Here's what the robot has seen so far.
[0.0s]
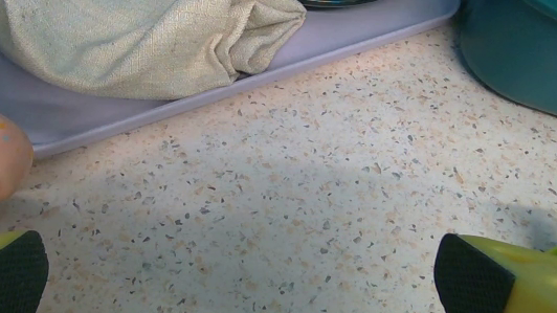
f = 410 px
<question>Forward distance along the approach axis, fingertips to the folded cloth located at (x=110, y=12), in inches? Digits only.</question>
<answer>6.2</answer>
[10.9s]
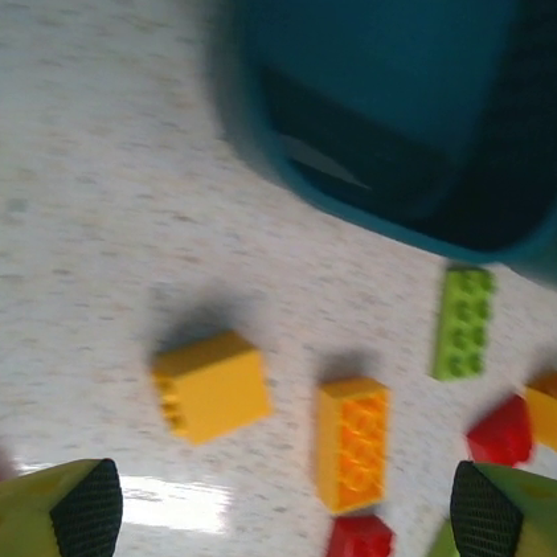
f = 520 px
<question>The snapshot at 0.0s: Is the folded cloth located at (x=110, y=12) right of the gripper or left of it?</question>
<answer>left</answer>
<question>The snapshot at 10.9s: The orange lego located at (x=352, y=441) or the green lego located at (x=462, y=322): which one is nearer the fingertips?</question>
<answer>orange lego</answer>
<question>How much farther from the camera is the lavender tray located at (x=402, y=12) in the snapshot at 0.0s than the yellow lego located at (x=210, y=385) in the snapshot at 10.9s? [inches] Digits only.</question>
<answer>2.7</answer>
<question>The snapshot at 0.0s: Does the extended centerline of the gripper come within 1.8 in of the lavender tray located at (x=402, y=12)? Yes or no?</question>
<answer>no</answer>
